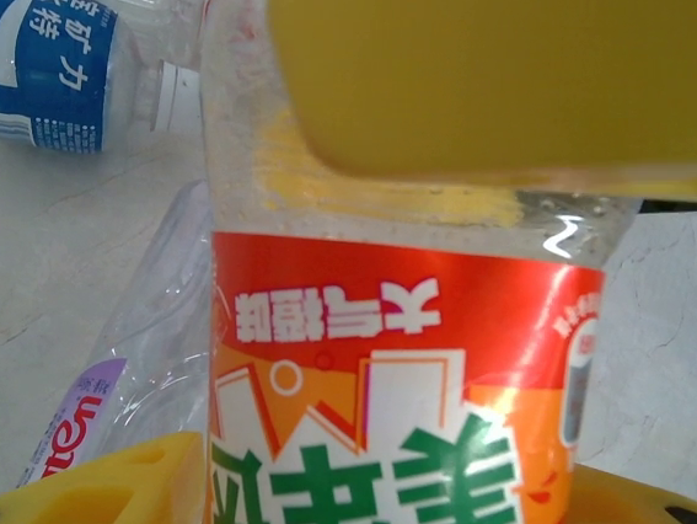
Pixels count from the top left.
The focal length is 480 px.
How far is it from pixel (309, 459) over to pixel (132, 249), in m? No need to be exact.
About 0.19 meters
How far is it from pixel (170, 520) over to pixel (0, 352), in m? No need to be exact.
About 0.15 meters
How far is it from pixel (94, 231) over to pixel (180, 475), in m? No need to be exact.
About 0.17 meters
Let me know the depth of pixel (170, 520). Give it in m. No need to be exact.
About 0.07 meters
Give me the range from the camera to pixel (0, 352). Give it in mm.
About 177 millimeters
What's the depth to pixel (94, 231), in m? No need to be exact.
About 0.21 meters
